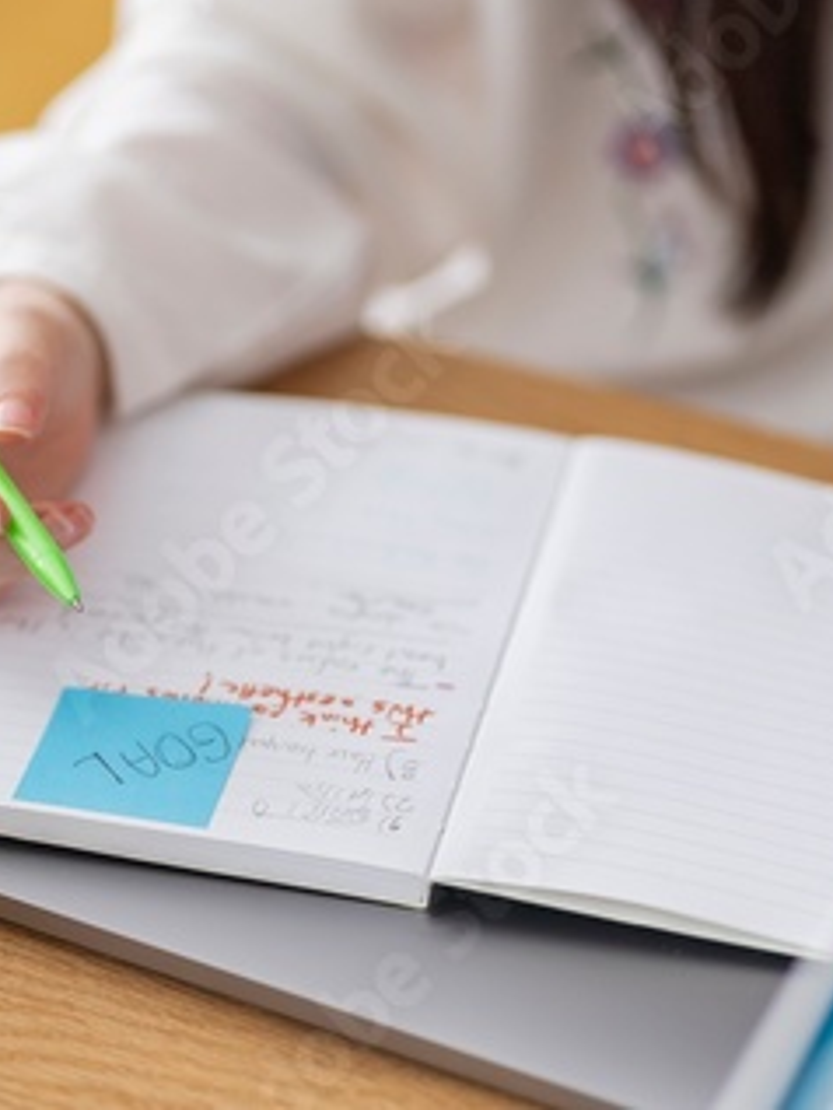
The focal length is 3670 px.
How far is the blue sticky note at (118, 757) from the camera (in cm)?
94.8
